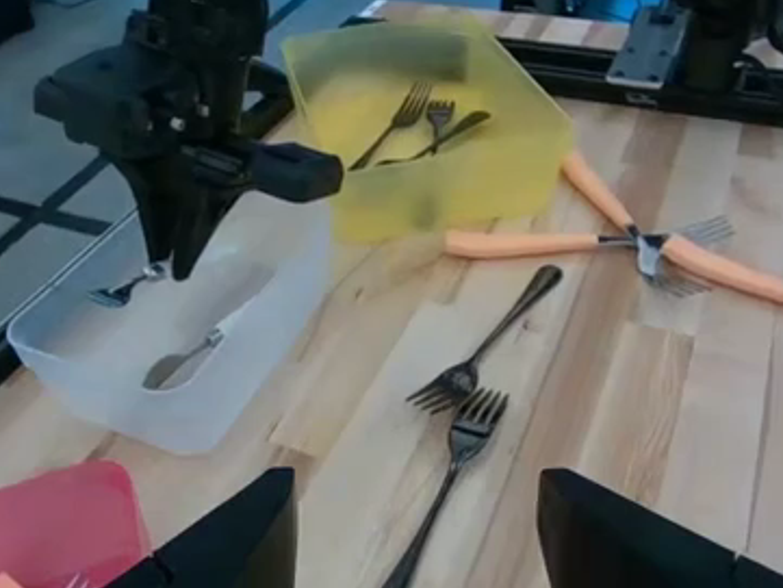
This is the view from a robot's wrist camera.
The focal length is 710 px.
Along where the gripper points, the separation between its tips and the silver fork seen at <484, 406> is 28.8 centimeters.
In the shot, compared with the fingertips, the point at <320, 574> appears lower.
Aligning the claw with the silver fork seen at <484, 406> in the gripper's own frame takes 6.6 centimeters right and 10.2 centimeters down.
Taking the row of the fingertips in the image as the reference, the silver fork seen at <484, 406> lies above it.
